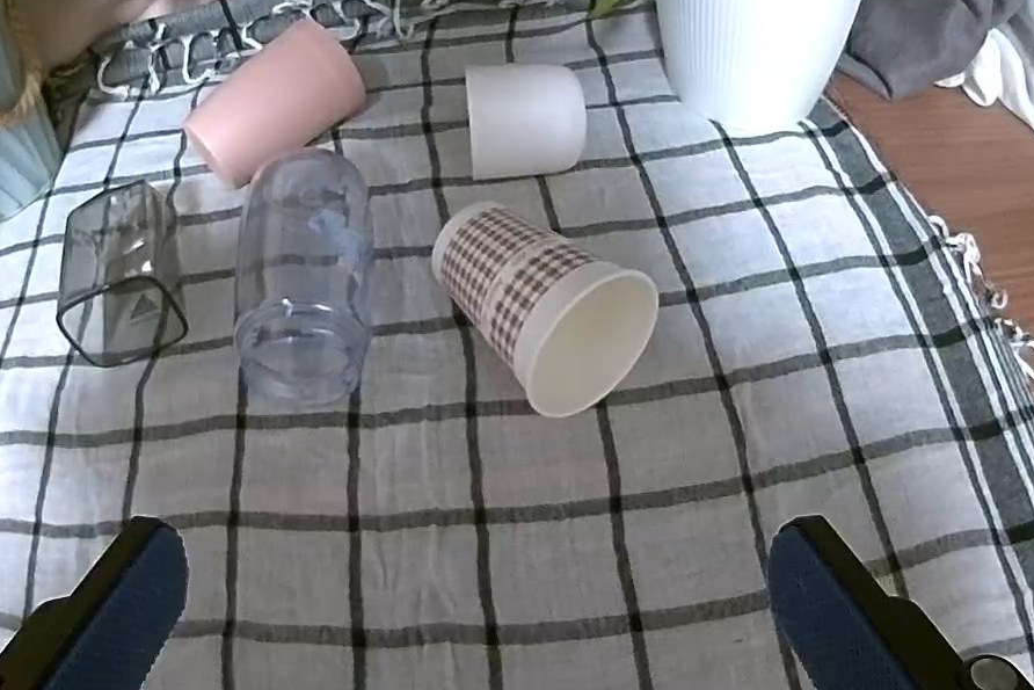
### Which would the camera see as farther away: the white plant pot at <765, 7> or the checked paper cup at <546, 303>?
The white plant pot.

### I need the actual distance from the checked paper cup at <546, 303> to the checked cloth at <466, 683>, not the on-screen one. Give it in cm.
15.6 cm.

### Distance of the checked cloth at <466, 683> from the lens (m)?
0.258 m.

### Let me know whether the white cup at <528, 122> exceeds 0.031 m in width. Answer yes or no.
Yes.

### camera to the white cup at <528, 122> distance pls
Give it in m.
0.376 m.

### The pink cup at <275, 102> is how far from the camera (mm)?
416 mm.

